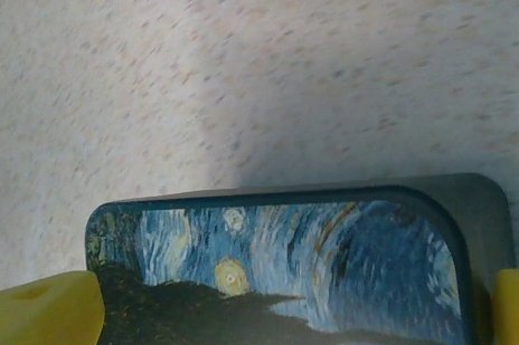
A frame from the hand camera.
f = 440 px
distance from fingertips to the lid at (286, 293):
1.5 cm
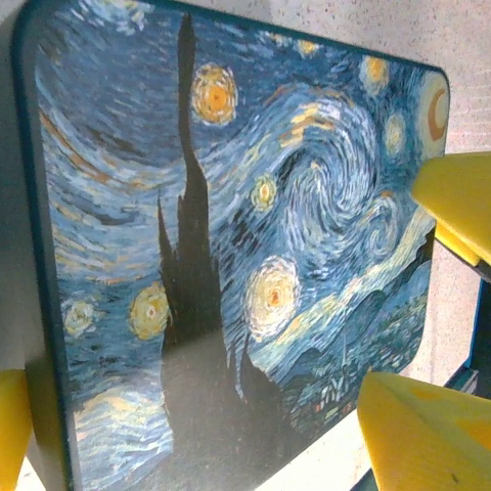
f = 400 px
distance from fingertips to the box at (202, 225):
3.9 cm
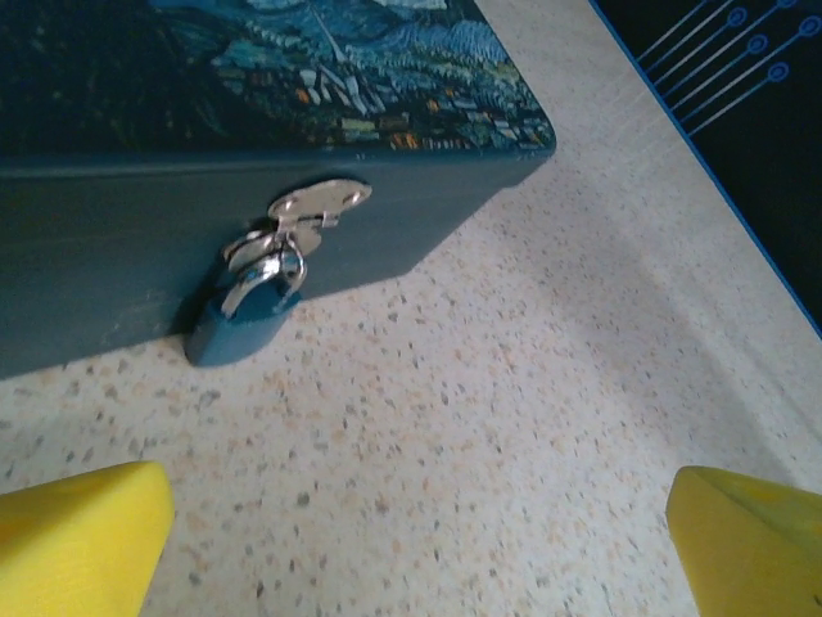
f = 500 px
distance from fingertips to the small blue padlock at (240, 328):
5.8 cm
